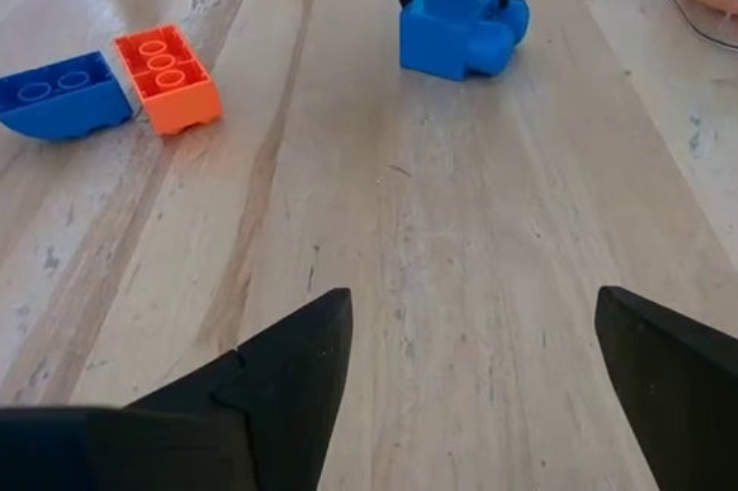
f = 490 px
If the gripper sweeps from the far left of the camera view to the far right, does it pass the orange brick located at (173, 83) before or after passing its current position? Before.
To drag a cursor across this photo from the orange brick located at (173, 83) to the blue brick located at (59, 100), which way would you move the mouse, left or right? Left.
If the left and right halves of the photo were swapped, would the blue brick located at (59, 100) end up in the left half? No.
